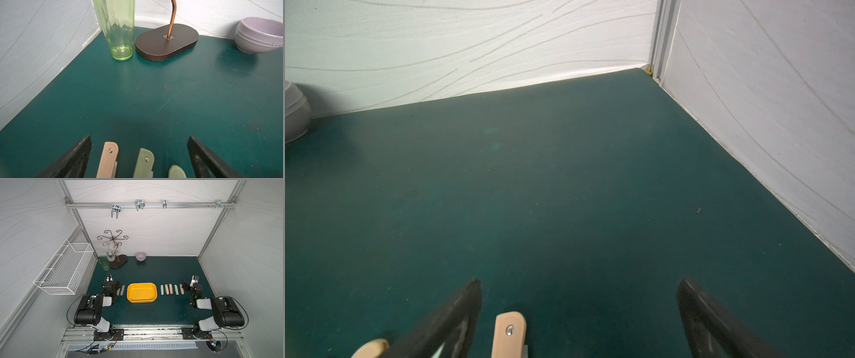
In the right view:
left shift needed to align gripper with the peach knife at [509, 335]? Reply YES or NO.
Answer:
YES.
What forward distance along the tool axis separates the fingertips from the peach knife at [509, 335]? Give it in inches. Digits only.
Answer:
0.7
